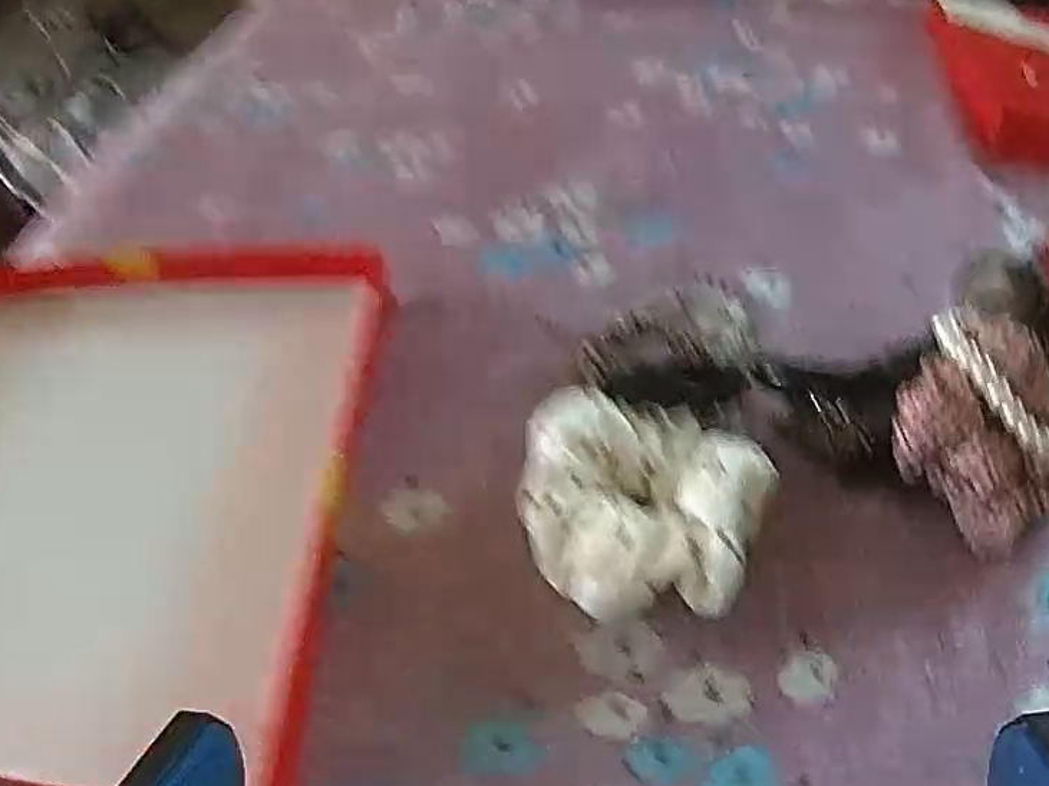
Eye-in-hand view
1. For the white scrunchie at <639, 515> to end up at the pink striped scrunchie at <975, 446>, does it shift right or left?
Right.
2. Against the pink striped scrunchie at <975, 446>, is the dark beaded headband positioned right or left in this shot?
Left.
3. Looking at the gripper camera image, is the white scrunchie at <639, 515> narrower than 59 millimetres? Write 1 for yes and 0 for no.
0
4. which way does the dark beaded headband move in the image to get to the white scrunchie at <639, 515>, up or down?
Down.
